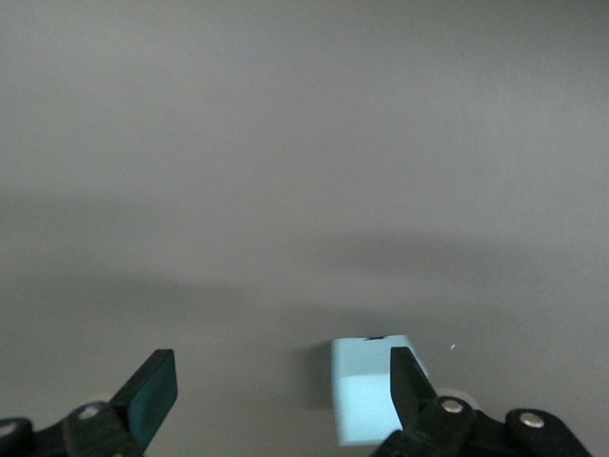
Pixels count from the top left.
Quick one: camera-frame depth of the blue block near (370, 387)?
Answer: Approx. 271 millimetres.
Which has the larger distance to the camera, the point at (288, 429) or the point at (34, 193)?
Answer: The point at (288, 429).
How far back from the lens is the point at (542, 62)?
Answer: Approx. 280 millimetres.
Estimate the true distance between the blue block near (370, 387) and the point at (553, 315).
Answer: Approx. 188 millimetres.
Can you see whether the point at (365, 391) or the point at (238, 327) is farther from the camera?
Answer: The point at (238, 327).
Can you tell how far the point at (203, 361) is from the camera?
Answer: Approx. 326 millimetres.
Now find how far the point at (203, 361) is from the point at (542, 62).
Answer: Approx. 370 millimetres.
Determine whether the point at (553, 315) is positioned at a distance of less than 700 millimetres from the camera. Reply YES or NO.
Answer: YES.
